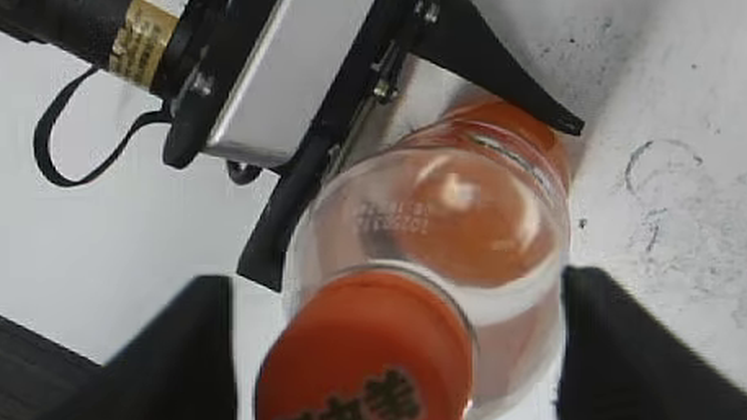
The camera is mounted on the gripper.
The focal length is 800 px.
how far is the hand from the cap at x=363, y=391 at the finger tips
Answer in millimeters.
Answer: 19 mm
